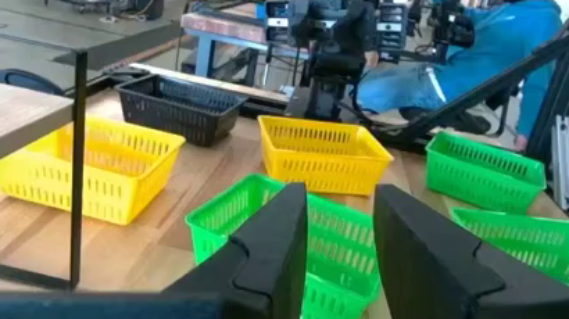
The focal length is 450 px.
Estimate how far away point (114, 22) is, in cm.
360.3
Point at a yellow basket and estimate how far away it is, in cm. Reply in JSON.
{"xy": [324, 156], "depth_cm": 52.6}
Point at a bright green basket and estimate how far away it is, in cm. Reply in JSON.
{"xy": [478, 172], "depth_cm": 60.2}
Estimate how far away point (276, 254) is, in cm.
6.9
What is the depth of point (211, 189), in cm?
50.9
